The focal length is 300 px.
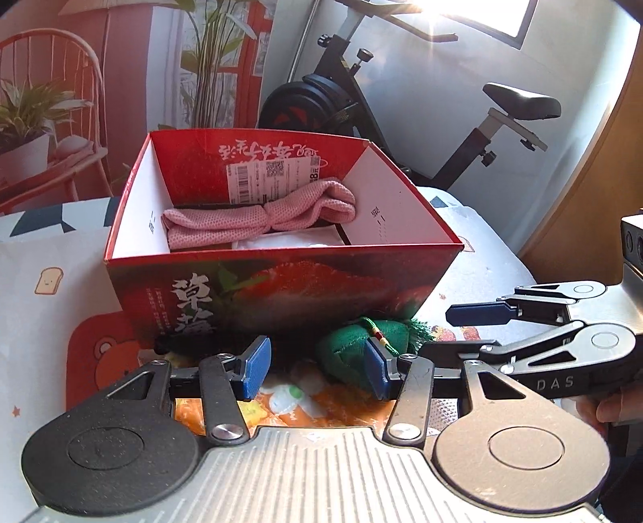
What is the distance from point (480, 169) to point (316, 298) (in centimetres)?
97.7

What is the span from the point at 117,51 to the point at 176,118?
10.80 inches

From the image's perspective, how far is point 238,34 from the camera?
613 mm

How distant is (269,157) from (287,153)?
1.01 inches

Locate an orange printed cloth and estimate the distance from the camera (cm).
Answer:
(289, 406), 20.0 cm

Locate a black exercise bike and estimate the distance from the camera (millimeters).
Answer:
(333, 59), 877 millimeters

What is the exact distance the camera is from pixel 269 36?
0.691m

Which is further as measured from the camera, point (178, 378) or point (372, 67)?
point (372, 67)

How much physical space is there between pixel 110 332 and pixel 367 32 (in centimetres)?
137.4

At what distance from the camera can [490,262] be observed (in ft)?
1.627

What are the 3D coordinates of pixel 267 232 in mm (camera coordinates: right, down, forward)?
(-66, -54, 403)

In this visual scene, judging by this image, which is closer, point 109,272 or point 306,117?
point 109,272

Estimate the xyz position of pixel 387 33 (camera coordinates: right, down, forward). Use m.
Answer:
(0.297, -0.988, 0.928)

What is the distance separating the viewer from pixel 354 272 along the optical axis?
0.244m

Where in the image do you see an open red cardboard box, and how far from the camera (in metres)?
(281, 293), 0.236 metres

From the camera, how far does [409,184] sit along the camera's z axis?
33.9 centimetres

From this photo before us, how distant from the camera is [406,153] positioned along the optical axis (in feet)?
3.746

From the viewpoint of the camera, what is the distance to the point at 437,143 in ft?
3.371

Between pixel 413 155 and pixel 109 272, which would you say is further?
pixel 413 155

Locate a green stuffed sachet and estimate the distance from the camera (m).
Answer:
[350,354], 0.200 m

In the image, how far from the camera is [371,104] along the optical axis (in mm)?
1159
